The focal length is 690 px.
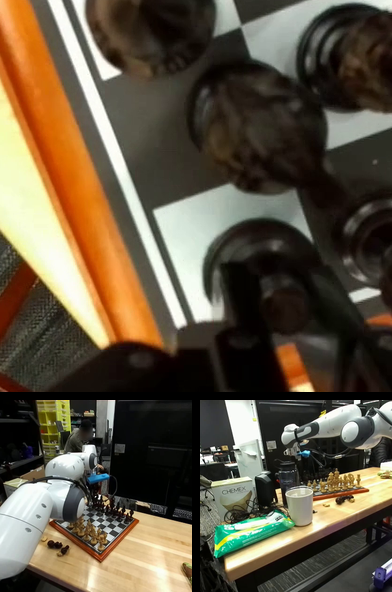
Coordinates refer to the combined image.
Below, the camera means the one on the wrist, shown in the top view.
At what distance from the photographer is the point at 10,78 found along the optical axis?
0.20m

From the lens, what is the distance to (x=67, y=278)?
0.22 metres

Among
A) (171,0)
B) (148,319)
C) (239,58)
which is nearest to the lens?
(171,0)

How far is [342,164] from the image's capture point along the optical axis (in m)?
0.19

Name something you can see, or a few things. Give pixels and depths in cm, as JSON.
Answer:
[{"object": "dark rook", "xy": [259, 239], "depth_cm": 18.4}]

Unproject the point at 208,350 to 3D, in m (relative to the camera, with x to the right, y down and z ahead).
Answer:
(0.002, 0.029, 0.129)

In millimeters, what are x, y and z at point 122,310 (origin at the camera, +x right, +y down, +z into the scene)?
(-23, 37, 216)

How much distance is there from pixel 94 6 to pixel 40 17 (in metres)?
0.07

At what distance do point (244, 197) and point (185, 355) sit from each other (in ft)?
0.25

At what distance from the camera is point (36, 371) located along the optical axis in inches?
53.12

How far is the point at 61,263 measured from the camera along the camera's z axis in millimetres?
224

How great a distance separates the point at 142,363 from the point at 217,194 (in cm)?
8.8

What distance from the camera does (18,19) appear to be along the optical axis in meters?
0.20

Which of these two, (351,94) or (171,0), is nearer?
(171,0)

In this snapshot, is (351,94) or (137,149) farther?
(137,149)

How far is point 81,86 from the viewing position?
192mm

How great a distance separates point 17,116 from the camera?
20.1cm

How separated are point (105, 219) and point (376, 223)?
79 millimetres
